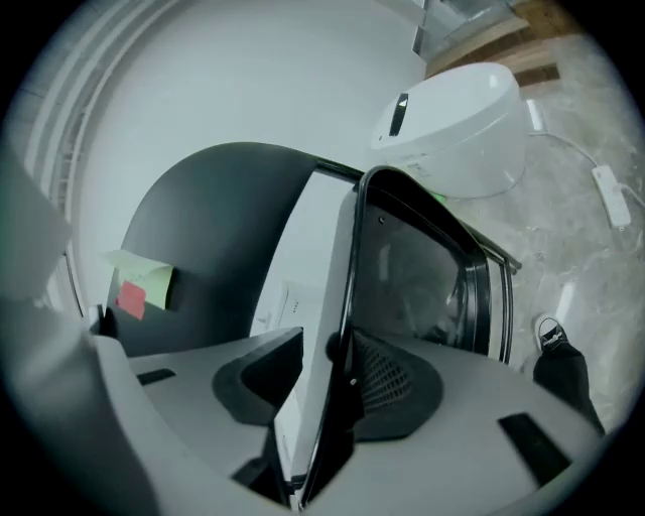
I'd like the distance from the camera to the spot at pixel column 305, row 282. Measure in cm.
~91 cm
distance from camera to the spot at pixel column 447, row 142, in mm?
~349 mm
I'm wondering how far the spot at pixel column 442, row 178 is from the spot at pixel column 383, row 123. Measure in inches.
~15 in
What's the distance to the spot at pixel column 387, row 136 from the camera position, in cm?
~52 cm
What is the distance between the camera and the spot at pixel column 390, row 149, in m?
~0.55 m
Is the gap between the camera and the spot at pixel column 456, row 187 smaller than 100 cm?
yes
